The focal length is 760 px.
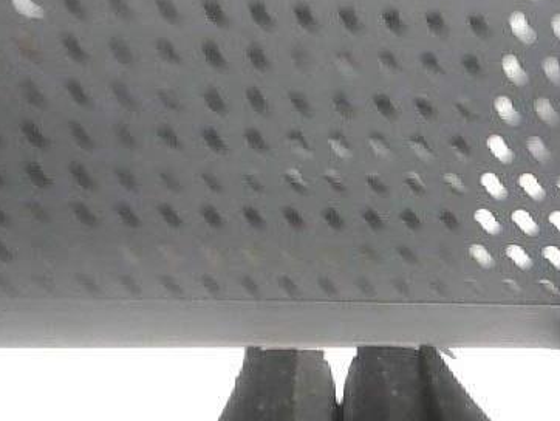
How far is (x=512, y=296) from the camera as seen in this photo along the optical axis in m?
0.325

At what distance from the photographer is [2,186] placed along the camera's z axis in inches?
11.72

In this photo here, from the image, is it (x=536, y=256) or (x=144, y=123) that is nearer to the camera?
(x=144, y=123)

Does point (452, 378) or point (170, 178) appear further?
point (170, 178)

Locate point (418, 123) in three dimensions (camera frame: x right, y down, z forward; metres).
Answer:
(0.053, -0.034, 0.292)

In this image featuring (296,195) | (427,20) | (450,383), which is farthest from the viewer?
(296,195)

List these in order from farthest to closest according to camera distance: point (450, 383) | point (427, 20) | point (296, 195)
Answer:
1. point (296, 195)
2. point (427, 20)
3. point (450, 383)

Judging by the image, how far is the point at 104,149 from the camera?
0.961 feet

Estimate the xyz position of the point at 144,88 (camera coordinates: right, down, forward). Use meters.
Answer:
(-0.049, -0.044, 0.284)

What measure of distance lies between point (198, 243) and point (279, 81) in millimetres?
74

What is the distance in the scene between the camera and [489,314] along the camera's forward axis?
0.328 m

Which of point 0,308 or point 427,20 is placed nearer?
point 427,20

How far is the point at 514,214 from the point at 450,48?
0.247 ft

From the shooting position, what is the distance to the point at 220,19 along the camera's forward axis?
0.275 meters

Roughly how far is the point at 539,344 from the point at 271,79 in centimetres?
16.8

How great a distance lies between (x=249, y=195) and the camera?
0.992 feet

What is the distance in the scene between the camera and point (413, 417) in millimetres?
93

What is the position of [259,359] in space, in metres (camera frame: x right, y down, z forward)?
(-0.003, 0.020, 0.104)

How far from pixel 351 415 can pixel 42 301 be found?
0.249m

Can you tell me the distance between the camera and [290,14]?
0.901 ft

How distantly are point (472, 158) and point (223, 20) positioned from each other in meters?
0.109

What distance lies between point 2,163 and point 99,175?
3.5 centimetres

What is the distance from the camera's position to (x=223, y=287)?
1.047 ft
